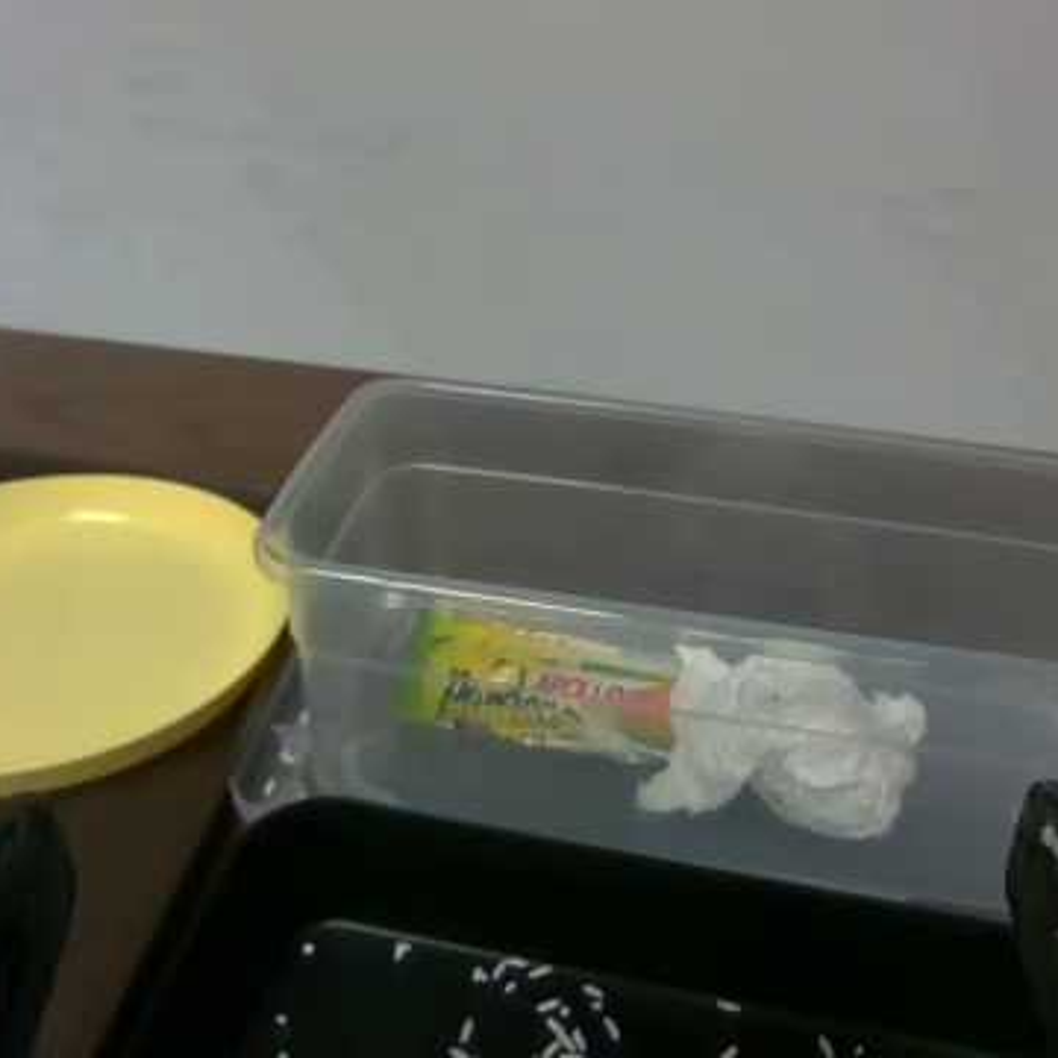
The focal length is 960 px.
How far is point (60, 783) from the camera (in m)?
0.298
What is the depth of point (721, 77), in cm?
52.2
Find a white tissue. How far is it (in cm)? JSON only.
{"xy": [780, 730], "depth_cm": 26.1}
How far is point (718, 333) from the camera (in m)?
0.589
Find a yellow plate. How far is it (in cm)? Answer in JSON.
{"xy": [22, 633], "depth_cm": 36.3}
